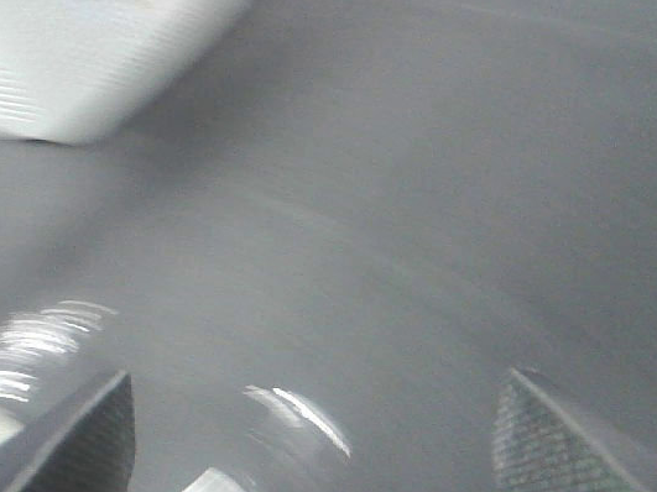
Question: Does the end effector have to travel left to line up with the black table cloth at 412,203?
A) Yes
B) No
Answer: B

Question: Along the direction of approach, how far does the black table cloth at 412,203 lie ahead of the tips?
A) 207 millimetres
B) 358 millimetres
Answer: B

